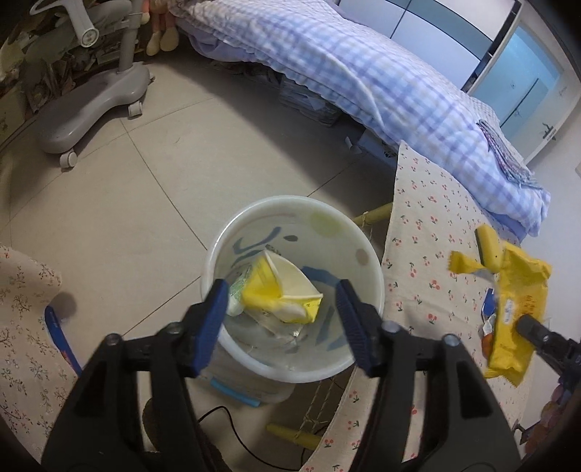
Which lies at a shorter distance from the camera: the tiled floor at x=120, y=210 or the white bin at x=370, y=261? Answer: white bin
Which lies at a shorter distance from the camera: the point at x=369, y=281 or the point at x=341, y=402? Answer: point at x=341, y=402
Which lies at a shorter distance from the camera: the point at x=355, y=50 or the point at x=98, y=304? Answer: point at x=98, y=304
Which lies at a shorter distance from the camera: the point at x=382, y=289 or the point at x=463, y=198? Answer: point at x=382, y=289
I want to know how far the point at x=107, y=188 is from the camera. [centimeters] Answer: 49.0
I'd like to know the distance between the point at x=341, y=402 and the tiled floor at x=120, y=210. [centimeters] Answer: 61.7
